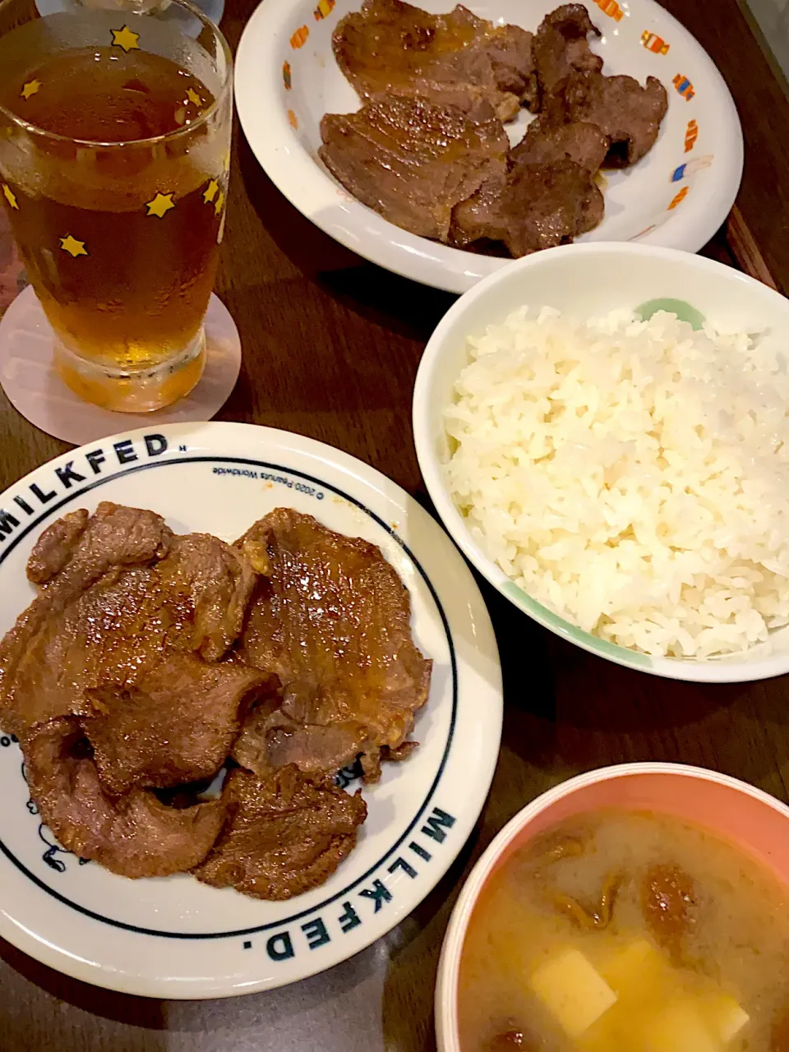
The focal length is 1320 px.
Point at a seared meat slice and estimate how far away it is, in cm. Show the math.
Location: (327, 647)
Edge pixels: (311, 517), (342, 765)
Apparent size = √((342 − 311)² + (765 − 517)²) = 250 px
True size ≈ 8.3 cm
Depth = focal length × true size / apparent size = 1320 × 8.3 / 250 = 43.8 cm
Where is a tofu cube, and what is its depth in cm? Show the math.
Location: (572, 991)
Edge pixels: (548, 961), (594, 1021)
Apparent size = √((594 − 548)² + (1021 − 961)²) = 76 px
True size ≈ 2.2 cm
Depth = focal length × true size / apparent size = 1320 × 2.2 / 76 = 38.2 cm
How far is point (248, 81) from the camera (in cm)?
56.0
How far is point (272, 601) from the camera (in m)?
0.446
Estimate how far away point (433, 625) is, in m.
0.451
